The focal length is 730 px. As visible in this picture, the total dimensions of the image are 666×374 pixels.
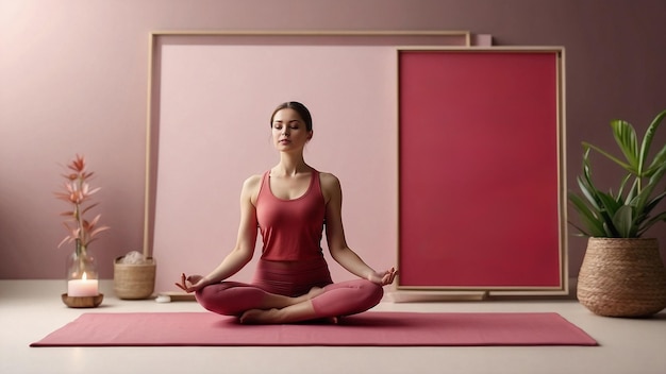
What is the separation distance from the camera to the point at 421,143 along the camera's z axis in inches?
161

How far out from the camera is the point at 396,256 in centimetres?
400

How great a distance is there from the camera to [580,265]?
4.19m

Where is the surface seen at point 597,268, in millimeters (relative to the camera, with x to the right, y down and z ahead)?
(1228, 378, 3373)

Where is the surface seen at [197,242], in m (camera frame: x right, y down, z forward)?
(-0.77, 0.32, 4.10)

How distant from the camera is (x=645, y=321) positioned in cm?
326

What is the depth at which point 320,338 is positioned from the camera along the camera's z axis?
2629 mm

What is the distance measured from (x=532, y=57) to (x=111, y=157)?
2479 mm

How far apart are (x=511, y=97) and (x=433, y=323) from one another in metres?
1.63

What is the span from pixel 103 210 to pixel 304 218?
1.65 meters

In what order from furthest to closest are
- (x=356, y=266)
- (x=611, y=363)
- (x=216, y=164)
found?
(x=216, y=164)
(x=356, y=266)
(x=611, y=363)

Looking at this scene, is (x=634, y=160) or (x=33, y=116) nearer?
(x=634, y=160)

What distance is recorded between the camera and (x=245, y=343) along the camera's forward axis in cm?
254

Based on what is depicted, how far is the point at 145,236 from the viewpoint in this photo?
161 inches

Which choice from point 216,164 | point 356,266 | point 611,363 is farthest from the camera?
point 216,164

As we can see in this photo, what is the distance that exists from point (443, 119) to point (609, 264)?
123 cm

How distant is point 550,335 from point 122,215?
253 cm

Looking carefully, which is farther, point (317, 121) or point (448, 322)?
point (317, 121)

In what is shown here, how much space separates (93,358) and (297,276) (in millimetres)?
968

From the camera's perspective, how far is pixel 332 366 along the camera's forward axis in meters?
2.24

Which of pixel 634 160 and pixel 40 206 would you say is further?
pixel 40 206

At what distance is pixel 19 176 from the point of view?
4.18 metres

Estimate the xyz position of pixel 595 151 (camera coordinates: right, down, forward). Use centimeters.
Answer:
(153, -21, 423)
